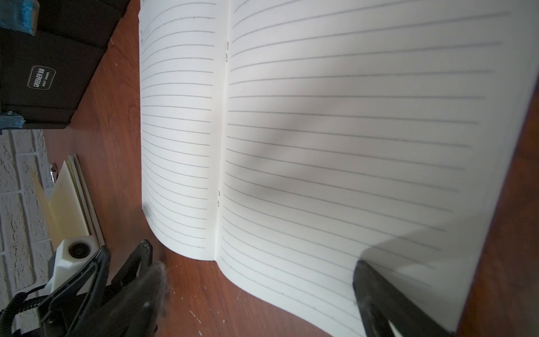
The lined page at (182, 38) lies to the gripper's left.
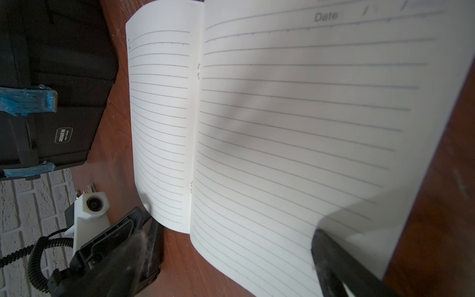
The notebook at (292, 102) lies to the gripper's right.
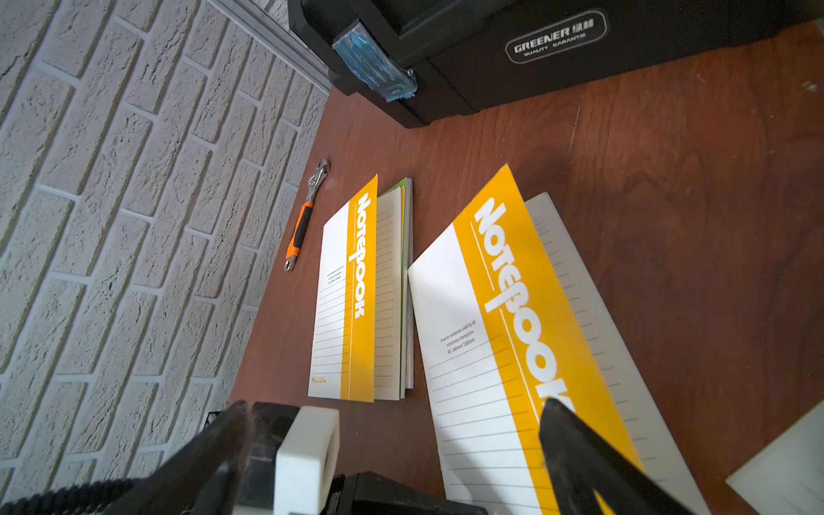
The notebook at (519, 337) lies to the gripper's right.
